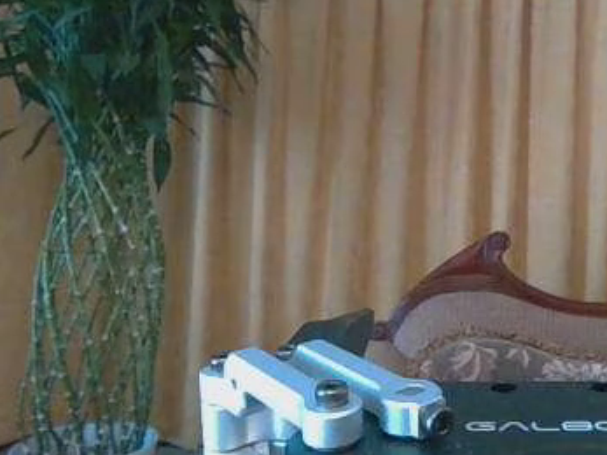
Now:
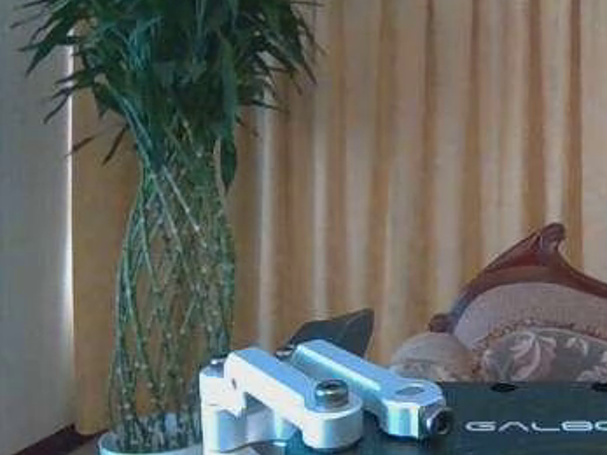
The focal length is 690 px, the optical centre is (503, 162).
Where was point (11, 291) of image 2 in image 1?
out of view
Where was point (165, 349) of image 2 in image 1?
[85, 356]
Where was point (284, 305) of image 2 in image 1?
[216, 311]
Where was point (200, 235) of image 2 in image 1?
[128, 236]
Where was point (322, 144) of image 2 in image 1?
[263, 143]
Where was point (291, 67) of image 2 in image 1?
[232, 63]
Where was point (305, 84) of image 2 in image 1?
[246, 82]
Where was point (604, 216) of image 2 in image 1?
[549, 224]
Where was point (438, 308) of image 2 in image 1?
[378, 316]
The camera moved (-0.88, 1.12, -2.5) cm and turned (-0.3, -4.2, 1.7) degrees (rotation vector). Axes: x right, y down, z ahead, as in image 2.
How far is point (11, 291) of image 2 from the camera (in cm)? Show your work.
Same point in image 1: out of view, so can't triangulate
Estimated depth ~ 227.9 cm
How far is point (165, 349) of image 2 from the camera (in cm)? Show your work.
Same point in image 1: (85, 356)
Lens distortion: small
Without the rotation = (85, 356) rotated by (0.3, 4.2, -1.7) degrees = (157, 356)
Shift in x = 157 - 165 = -8 px, too small to triangulate
Estimated depth ~ 194.9 cm
